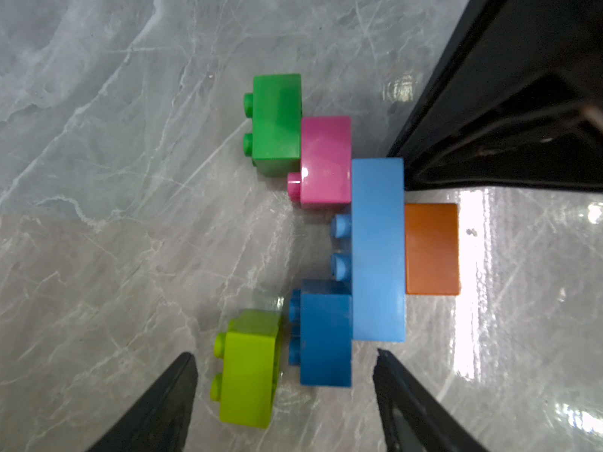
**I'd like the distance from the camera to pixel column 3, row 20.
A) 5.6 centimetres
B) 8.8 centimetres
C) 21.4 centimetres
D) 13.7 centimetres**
D) 13.7 centimetres

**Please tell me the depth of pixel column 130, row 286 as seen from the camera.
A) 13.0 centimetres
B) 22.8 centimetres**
A) 13.0 centimetres

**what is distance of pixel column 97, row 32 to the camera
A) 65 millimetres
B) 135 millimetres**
B) 135 millimetres

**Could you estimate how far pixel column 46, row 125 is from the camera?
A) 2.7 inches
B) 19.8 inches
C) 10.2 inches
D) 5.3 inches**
D) 5.3 inches

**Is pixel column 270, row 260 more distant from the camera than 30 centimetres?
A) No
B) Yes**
A) No

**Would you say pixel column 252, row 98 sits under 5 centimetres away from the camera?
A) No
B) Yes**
A) No

